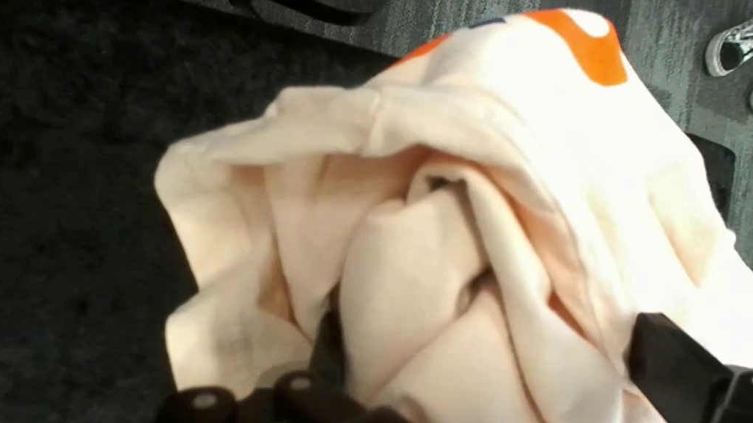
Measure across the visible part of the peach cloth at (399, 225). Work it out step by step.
Physical size ≈ 18.5 cm
Edge pixels: (169, 214), (733, 242)
Size in pixels = sqrt((733 - 169)^2 + (242 - 214)^2) = 565 px
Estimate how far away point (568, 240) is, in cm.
14.0
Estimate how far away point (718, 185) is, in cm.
24.0
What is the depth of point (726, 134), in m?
1.52
